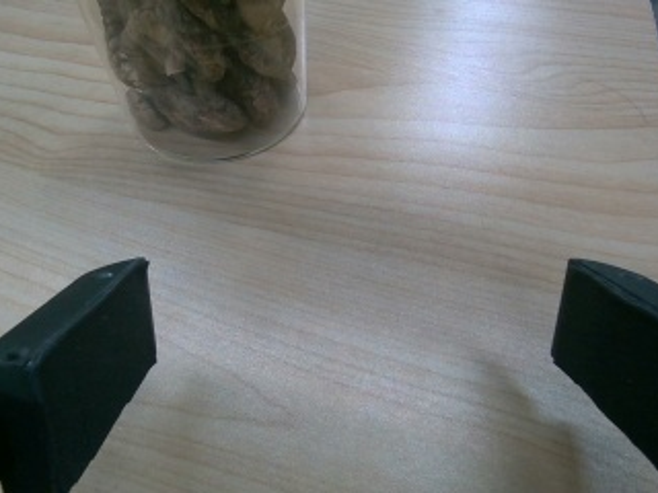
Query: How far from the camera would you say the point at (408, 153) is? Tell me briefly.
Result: About 6.0 inches from the camera.
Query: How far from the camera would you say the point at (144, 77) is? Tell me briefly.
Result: About 4.9 inches from the camera.
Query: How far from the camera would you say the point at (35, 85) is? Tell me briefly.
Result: About 6.6 inches from the camera.
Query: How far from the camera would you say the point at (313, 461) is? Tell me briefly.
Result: About 3.8 inches from the camera.
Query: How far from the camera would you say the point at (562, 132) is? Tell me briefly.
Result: About 6.3 inches from the camera.
